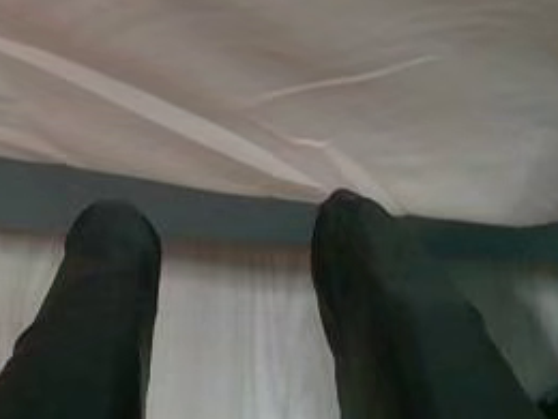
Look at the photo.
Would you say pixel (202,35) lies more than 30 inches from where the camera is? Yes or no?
No.
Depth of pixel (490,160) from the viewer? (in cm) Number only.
37
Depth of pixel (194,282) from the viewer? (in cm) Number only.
64
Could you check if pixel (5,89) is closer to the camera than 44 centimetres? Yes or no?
Yes.
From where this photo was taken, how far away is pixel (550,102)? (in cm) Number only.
33
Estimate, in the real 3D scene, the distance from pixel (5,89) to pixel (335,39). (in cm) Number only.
13
